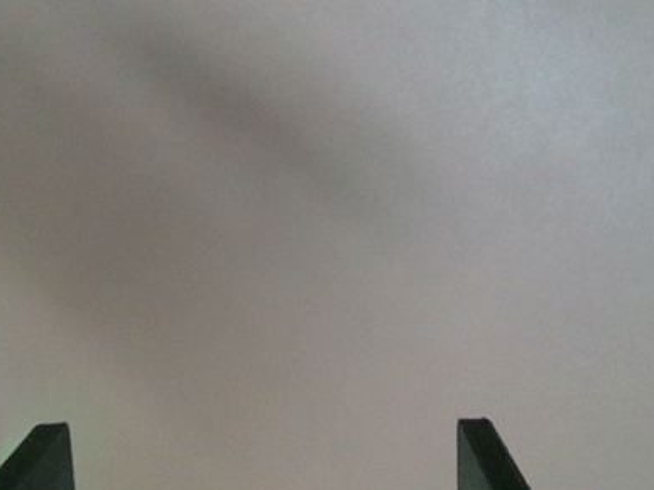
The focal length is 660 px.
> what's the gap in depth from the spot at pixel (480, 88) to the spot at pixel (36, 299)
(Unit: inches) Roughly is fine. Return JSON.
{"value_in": 4}
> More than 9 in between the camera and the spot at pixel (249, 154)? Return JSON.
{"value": true}
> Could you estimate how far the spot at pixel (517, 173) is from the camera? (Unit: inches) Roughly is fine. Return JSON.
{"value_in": 21}
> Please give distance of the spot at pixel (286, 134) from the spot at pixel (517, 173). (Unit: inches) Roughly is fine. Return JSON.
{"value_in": 7}
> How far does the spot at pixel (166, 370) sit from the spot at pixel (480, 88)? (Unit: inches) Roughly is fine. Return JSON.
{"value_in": 15}
